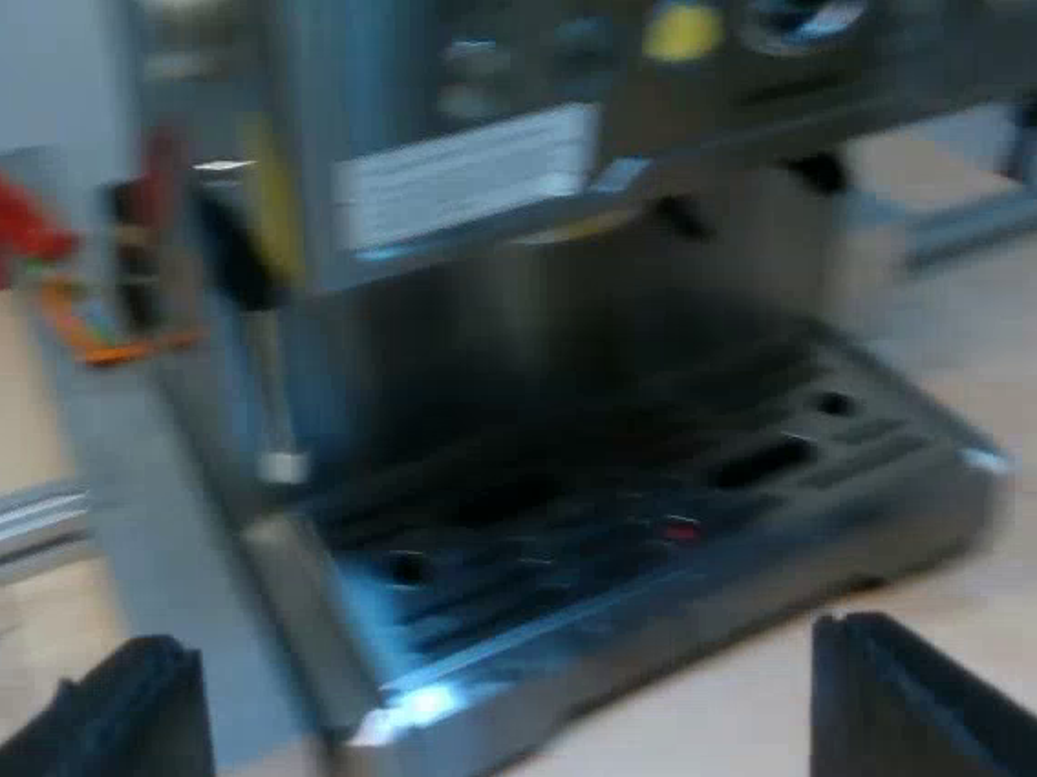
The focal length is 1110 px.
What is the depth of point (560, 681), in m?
0.418
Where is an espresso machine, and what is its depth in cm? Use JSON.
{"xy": [485, 159], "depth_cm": 28.9}
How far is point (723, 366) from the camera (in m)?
0.546
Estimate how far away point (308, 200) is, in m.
0.274
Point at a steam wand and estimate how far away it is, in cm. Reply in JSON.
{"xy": [269, 379], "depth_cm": 42.7}
